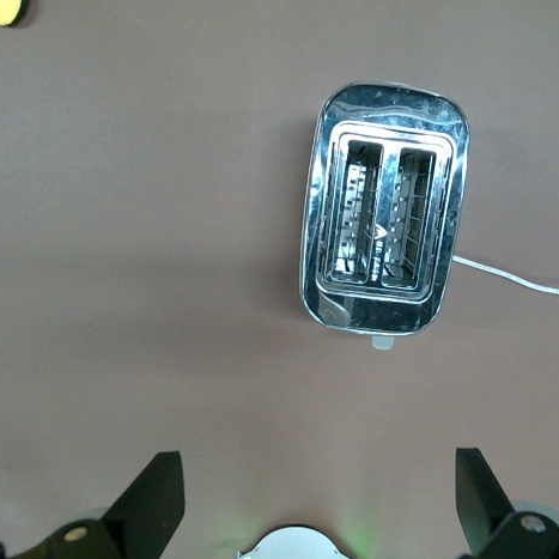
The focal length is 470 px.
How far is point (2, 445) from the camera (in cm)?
69.3
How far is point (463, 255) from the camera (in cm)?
65.6
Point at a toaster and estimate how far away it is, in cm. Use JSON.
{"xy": [386, 222], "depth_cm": 46.5}
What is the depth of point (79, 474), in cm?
70.8
